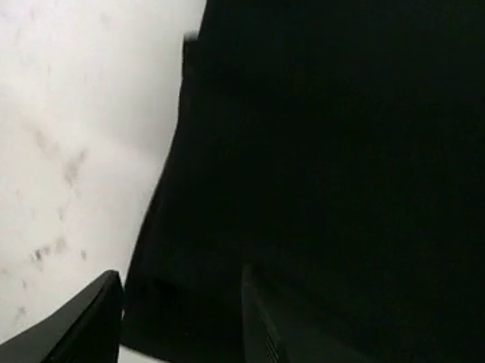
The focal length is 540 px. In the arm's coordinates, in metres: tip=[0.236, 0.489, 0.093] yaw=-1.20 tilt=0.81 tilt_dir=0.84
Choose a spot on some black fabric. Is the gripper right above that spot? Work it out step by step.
Black fabric: pixel (404, 136)
Where the gripper would land: (257, 235)
Offset right in the image ≈ 0.051 m
Offset up in the image ≈ 0.037 m
Image right, in the arm's axes = (cos(yaw), sin(yaw)) = (cos(-1.20), sin(-1.20)) = (0.362, -0.932)
Image up, in the arm's axes = (-sin(yaw), cos(yaw)) = (0.932, 0.362)
Move = offset right × image right + offset up × image up = 0.051 × (0.362, -0.932) + 0.037 × (0.932, 0.362) = (0.053, -0.034) m
Target = tip + move = (0.236, 0.489) + (0.053, -0.034) = (0.289, 0.455) m
Length of the move = √(0.053² + (-0.034)²) = 0.063 m
Lined up (within 0.02 m)? 0.063 ≥ 0.02, so no
